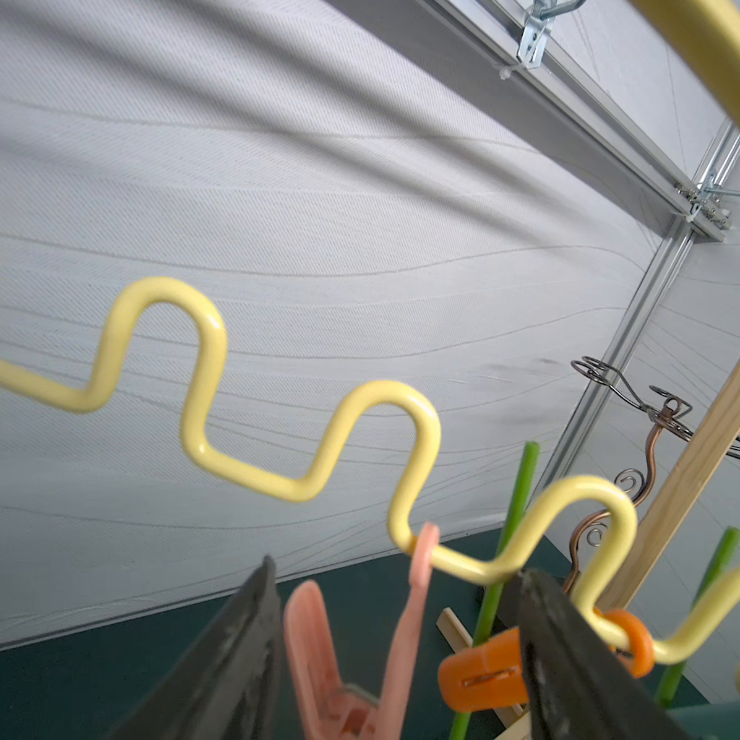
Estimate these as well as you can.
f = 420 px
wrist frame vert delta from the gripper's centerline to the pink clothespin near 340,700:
down 0.018 m
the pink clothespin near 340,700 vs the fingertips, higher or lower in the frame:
lower
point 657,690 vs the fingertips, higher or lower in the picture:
lower
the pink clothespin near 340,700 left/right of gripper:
left
